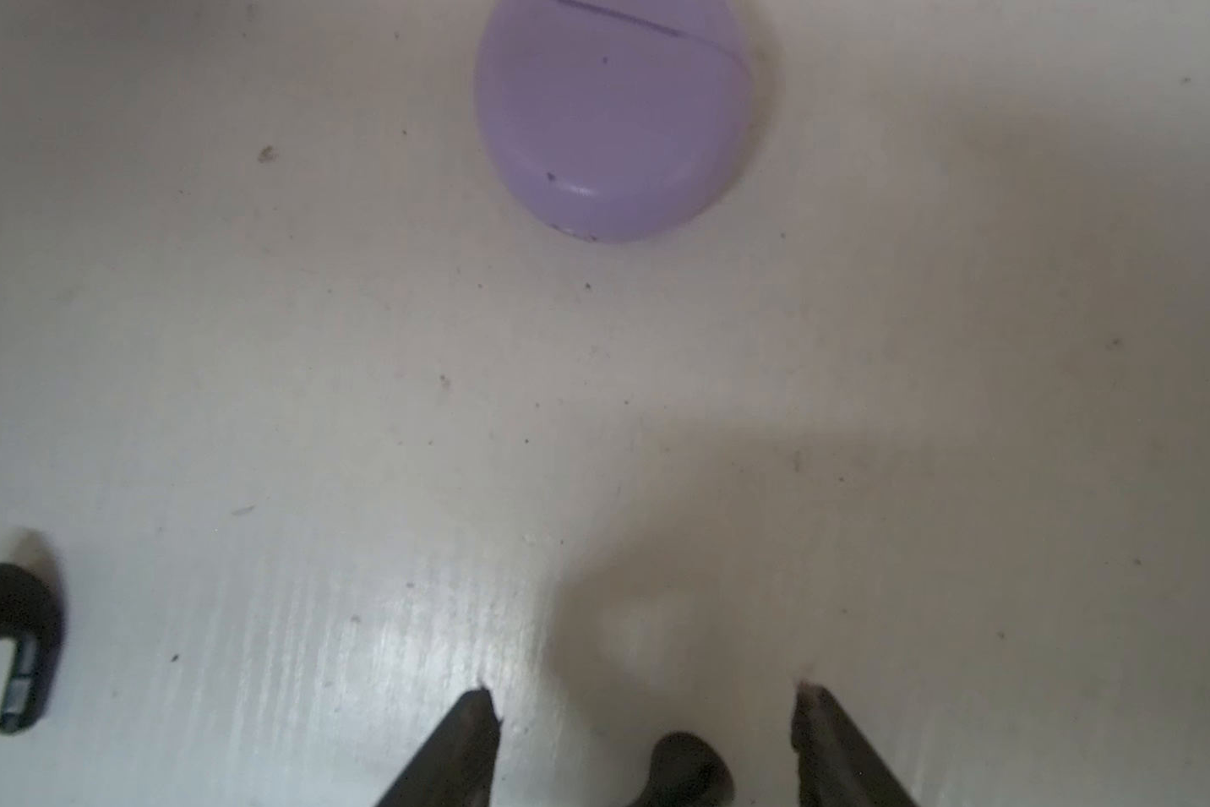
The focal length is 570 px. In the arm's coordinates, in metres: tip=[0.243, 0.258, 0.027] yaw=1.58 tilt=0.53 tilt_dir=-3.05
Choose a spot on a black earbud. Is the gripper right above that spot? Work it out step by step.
Black earbud: at (658, 791)
Going straight down, the gripper lands at: (641, 671)
Error right in the picture ≈ 0.003 m
Error up in the picture ≈ -0.017 m
Picture right, in the arm's axes = (cos(yaw), sin(yaw)) = (cos(1.58), sin(1.58)) = (-0.009, 1.000)
Picture up, in the arm's axes = (-sin(yaw), cos(yaw)) = (-1.000, -0.009)
Move = error right × picture right + error up × picture up = 0.003 × (-0.009, 1.000) + (-0.017) × (-1.000, -0.009) = (0.017, 0.003) m
New position = tip + move = (0.243, 0.258) + (0.017, 0.003) = (0.260, 0.261) m
Length of the move = √(0.017² + 0.003²) = 0.017 m
Lined up (within 0.02 m)? 0.017 < 0.02, so yes
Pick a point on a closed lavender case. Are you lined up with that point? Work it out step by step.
Closed lavender case: at (607, 81)
Going straight down, the gripper lands at: (641, 671)
Error right in the picture ≈ -0.005 m
Error up in the picture ≈ 0.100 m
Picture right, in the arm's axes = (cos(yaw), sin(yaw)) = (cos(1.58), sin(1.58)) = (-0.009, 1.000)
Picture up, in the arm's axes = (-sin(yaw), cos(yaw)) = (-1.000, -0.009)
Move = error right × picture right + error up × picture up = -0.005 × (-0.009, 1.000) + 0.100 × (-1.000, -0.009) = (-0.100, -0.006) m
New position = tip + move = (0.243, 0.258) + (-0.100, -0.006) = (0.143, 0.252) m
Length of the move = √((-0.100)² + (-0.006)²) = 0.100 m
Lined up (within 0.02 m)? 0.100 ≥ 0.02, so no
